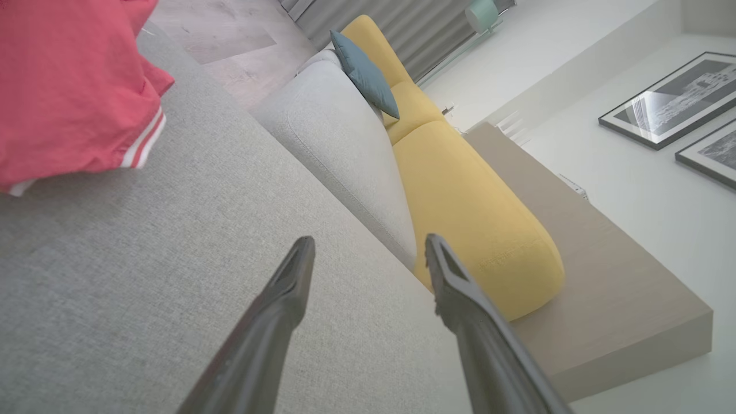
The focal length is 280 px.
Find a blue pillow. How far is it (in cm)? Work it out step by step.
Pixel: (366, 76)
Edges: (330, 30), (398, 118)
Apparent size = sqrt((398 - 330)^2 + (118 - 30)^2) = 111 px
True size: about 66.2 cm
Depth = focal length * true size / apparent size = 280 * 66.2 / 111 = 167.0 cm
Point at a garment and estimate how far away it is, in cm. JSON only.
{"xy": [83, 119], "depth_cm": 13.4}
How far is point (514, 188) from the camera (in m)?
1.273
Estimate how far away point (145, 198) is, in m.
0.192
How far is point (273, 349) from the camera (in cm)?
6.8
